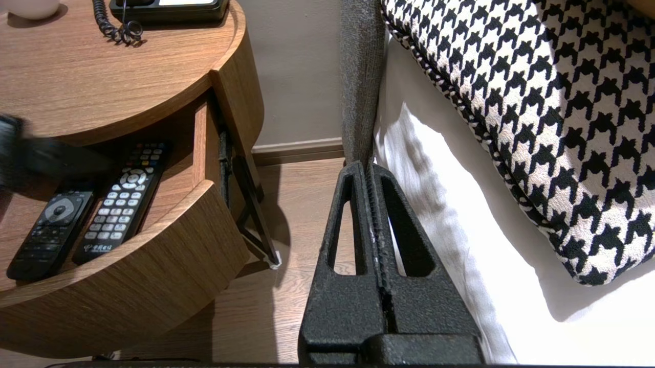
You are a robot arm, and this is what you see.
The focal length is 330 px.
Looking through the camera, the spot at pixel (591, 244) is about 0.19 m away.
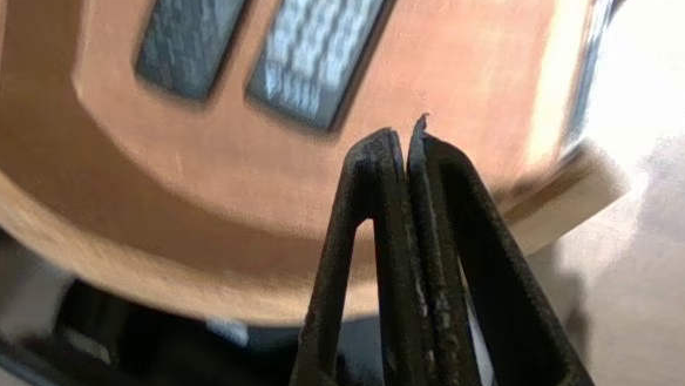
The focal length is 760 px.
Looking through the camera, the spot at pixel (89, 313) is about 0.74 m away.
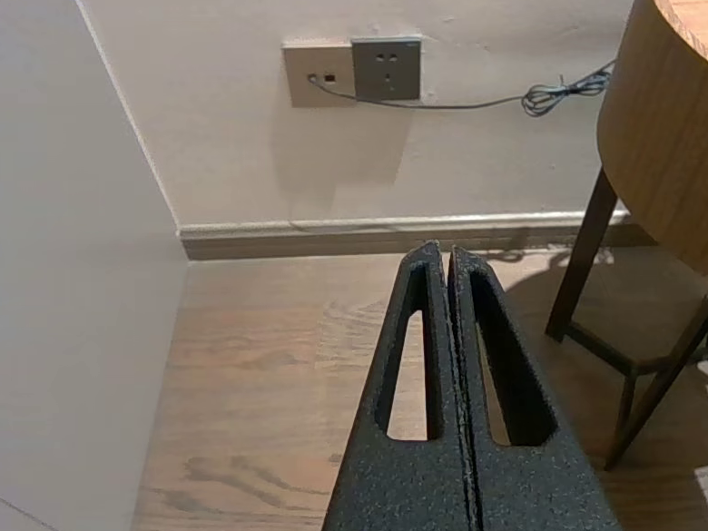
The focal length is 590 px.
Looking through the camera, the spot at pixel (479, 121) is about 0.84 m away.
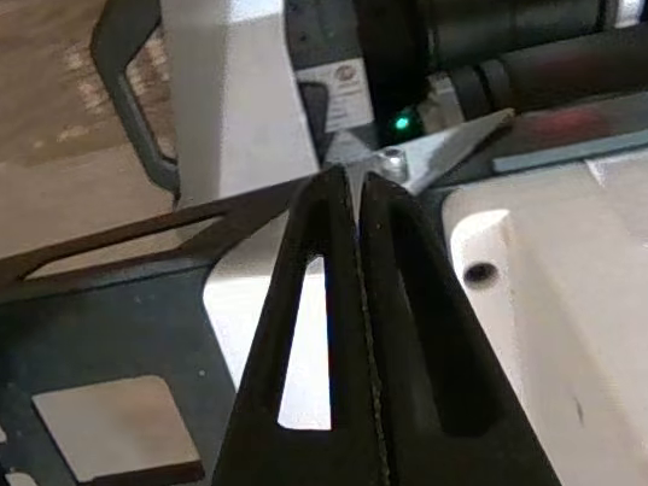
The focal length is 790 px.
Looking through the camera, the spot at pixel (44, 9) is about 0.77 m away.
